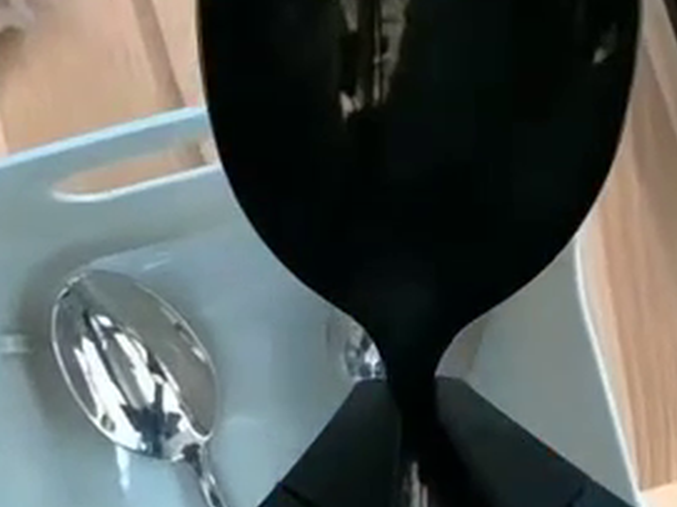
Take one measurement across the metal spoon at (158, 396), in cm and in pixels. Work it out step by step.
Real span ≈ 3.2 cm
Edges: (113, 442), (207, 348)
Span in the image = √((207 − 113)² + (442 − 348)²) = 133 px
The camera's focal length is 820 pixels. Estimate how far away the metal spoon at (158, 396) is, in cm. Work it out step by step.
Distance from the camera = focal length × real span ÷ span in the image = 820 × 3.2 ÷ 133 = 19.7 cm
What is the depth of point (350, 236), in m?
0.091
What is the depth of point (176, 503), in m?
0.206
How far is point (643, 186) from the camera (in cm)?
22.0
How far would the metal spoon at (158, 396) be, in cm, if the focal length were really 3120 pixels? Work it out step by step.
Distance from the camera = focal length × real span ÷ span in the image = 3120 × 3.2 ÷ 133 = 75.1 cm
